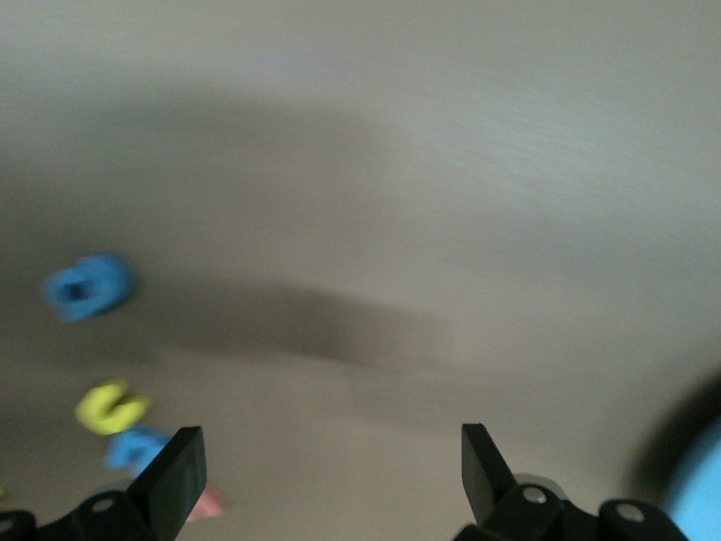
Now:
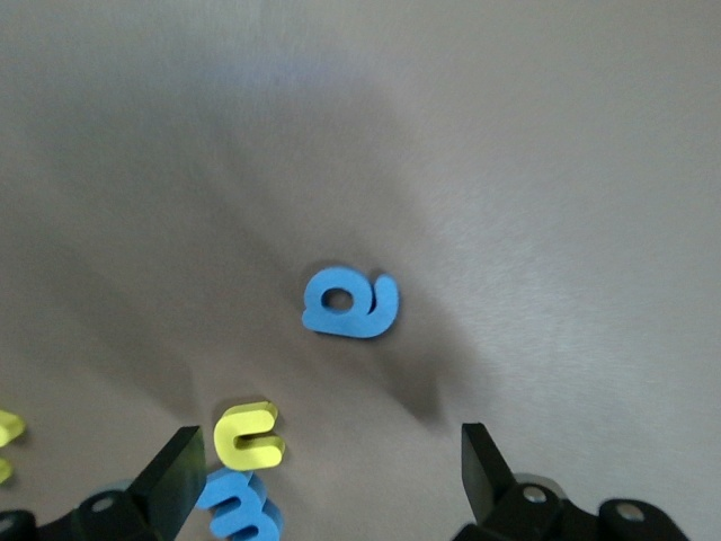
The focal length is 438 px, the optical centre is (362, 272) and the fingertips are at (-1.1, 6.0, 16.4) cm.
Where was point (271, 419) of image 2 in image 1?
[122, 388]
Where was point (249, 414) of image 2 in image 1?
[104, 389]
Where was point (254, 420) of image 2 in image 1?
[107, 395]
